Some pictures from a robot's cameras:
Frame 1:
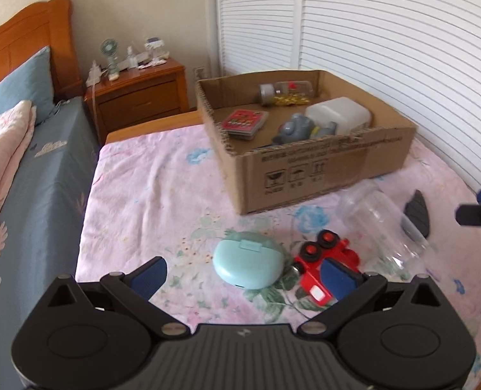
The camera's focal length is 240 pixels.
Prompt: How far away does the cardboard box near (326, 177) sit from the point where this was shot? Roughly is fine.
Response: 245 millimeters

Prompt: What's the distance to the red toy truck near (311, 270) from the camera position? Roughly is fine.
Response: 171 millimeters

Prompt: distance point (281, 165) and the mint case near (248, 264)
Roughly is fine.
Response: 92 millimeters

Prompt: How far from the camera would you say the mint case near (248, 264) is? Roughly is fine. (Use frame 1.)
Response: 186 millimeters

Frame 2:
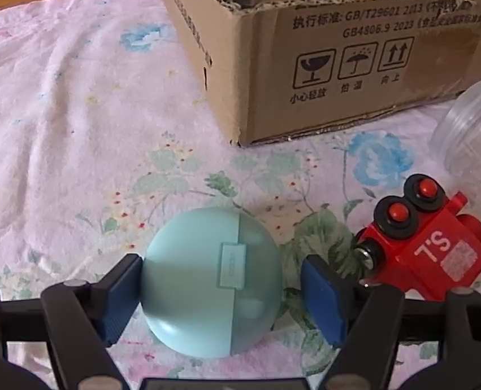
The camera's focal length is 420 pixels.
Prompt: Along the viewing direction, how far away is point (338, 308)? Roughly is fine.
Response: 105 millimeters

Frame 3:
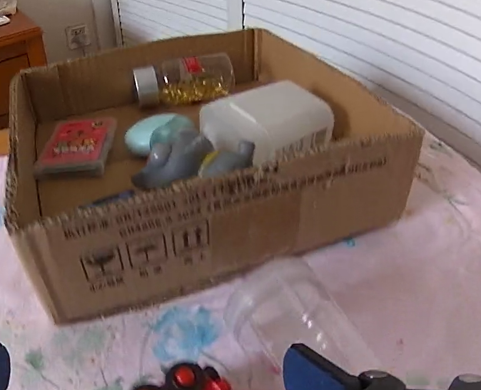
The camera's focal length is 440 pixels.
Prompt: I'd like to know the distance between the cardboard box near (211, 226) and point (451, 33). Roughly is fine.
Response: 439 millimeters

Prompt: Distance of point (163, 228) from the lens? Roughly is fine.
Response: 218 millimeters

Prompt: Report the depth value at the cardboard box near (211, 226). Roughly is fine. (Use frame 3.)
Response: 232 millimeters

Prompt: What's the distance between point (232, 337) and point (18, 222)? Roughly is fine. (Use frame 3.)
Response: 131 millimeters

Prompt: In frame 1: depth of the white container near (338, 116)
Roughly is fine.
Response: 283 millimeters

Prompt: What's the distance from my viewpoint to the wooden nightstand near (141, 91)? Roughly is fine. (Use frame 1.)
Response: 940 millimeters

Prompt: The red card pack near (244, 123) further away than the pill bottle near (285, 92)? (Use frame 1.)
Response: Nope

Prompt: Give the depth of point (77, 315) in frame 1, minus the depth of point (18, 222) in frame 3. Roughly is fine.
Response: -138 millimeters

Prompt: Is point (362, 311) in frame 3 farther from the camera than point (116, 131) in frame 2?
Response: Yep

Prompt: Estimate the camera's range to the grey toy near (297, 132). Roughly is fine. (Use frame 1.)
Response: 270 millimeters

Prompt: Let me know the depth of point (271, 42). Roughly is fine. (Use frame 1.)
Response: 858 millimeters

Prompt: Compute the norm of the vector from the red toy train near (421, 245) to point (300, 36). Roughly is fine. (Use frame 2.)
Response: 97 millimeters

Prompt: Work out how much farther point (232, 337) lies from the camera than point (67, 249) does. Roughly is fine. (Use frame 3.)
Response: 35 millimeters

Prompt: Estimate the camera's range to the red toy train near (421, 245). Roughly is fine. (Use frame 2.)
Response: 146 millimeters

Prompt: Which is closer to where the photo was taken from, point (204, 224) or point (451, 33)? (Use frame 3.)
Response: Point (204, 224)

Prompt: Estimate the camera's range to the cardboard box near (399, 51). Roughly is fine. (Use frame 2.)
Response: 193 millimeters

